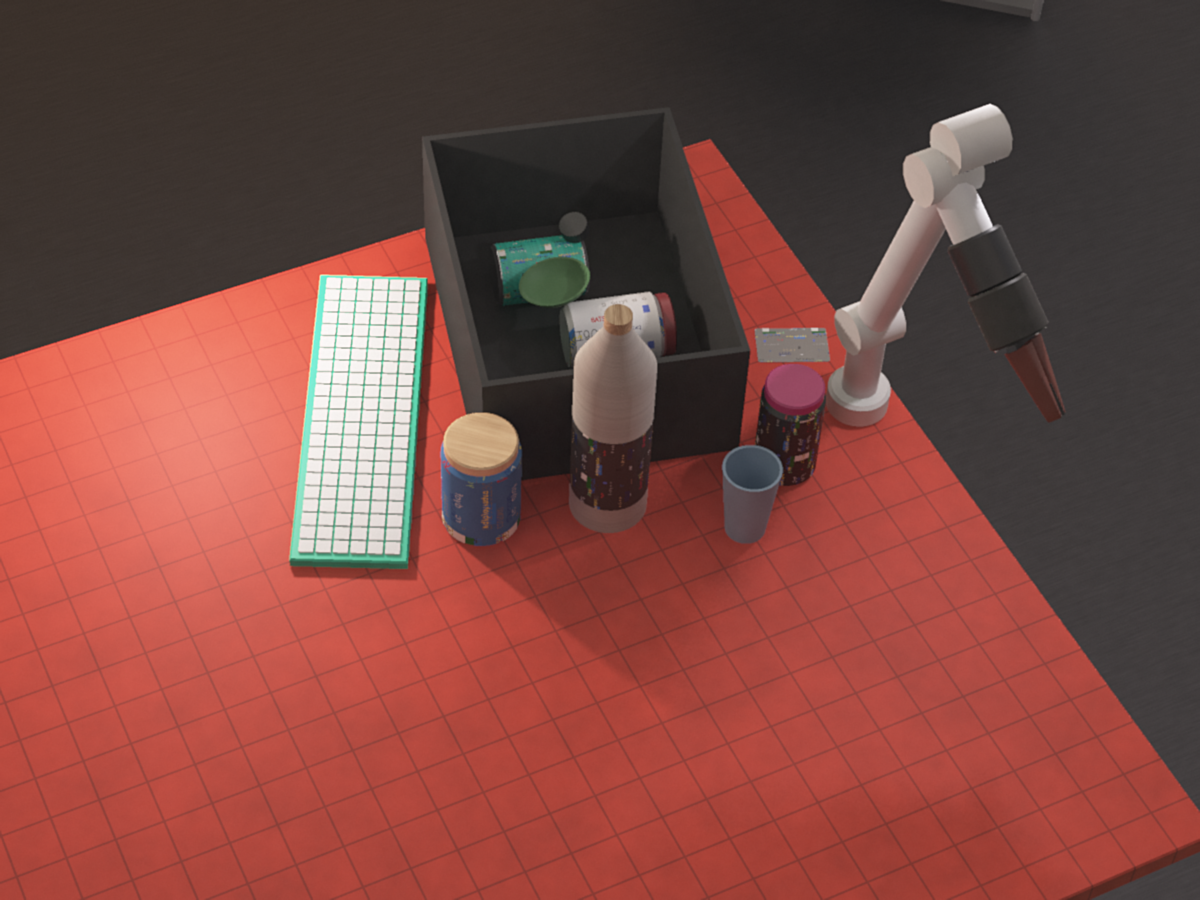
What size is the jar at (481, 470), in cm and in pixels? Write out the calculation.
Physical size ≈ 15.2 cm
Opposite edges: (481, 413), (481, 545)
Apparent size = 545 - 413 = 132 px
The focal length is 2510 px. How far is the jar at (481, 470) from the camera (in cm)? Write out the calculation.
Depth = focal length × physical size / apparent size = 2510 × 15.2 / 132 = 289.0 cm
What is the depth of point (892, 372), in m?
3.95
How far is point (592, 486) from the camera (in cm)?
275.2
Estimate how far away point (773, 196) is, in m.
4.19
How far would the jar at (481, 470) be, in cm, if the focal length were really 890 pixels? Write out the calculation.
Depth = focal length × physical size / apparent size = 890 × 15.2 / 132 = 102.5 cm
